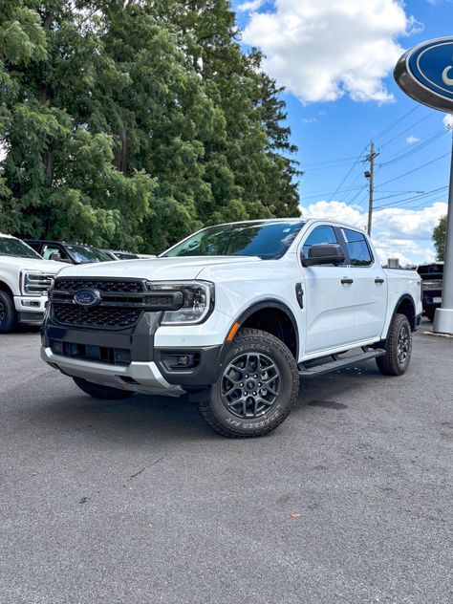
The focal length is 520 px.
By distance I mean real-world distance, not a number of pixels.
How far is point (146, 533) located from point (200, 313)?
157 cm

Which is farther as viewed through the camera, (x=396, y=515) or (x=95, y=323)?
(x=95, y=323)

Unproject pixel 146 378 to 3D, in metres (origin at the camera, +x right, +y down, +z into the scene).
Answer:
(-0.56, 0.54, 3.66)

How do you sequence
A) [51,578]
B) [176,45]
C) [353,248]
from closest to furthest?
[51,578]
[353,248]
[176,45]

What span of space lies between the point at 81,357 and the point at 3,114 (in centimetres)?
1213

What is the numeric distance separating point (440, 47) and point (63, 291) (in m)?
11.5

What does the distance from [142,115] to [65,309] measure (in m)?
17.4

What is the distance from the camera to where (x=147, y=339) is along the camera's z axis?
3678 mm

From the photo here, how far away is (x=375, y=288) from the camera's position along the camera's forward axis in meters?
6.10

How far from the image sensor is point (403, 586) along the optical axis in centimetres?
225

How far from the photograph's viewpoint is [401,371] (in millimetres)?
6812

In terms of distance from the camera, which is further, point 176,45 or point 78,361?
point 176,45

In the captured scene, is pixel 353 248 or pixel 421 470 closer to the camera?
pixel 421 470

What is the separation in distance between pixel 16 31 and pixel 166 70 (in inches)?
273

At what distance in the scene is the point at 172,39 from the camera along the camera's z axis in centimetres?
1902

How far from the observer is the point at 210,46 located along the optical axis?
29.2m

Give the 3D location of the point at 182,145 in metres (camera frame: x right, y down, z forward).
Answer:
(-1.77, -6.23, 20.94)

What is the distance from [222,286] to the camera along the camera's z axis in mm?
3859

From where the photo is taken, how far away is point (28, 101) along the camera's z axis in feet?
49.1

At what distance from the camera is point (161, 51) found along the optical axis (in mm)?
18500

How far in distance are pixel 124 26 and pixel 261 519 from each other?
20385 mm

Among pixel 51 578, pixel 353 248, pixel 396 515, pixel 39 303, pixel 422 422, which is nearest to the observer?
pixel 51 578

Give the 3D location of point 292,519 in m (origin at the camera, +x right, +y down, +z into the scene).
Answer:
(0.36, 1.17, 2.83)
